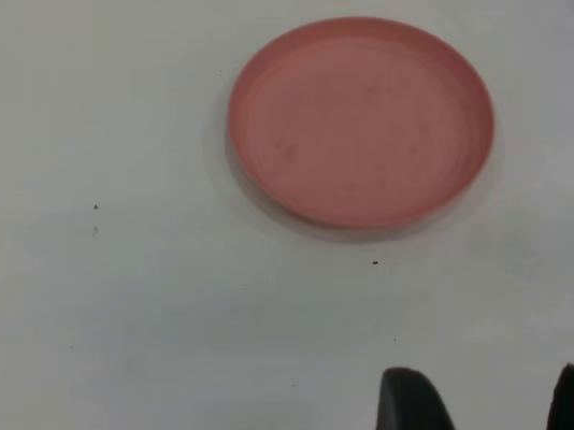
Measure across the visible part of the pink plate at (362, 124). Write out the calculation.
Physical size ≈ 20.0 cm
Edge pixels: (229, 116), (493, 129)
Apparent size = √((493 − 229)² + (129 − 116)²) = 264 px
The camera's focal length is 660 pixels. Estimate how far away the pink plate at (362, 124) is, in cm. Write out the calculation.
Depth = focal length × physical size / apparent size = 660 × 20.0 / 264 = 50.0 cm
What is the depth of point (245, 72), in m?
0.52
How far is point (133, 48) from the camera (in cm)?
55.5
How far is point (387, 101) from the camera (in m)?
0.52
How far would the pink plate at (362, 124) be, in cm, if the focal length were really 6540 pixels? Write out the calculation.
Depth = focal length × physical size / apparent size = 6540 × 20.0 / 264 = 495.5 cm
